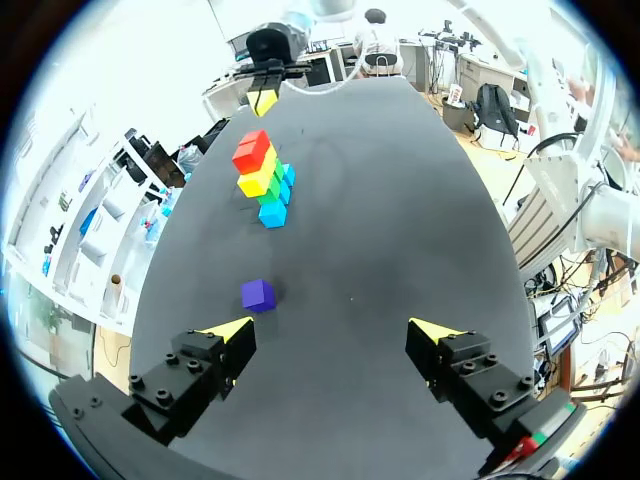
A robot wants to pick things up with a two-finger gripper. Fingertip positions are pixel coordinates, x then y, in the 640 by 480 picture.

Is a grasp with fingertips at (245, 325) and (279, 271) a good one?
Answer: Yes

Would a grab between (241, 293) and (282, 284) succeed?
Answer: Yes

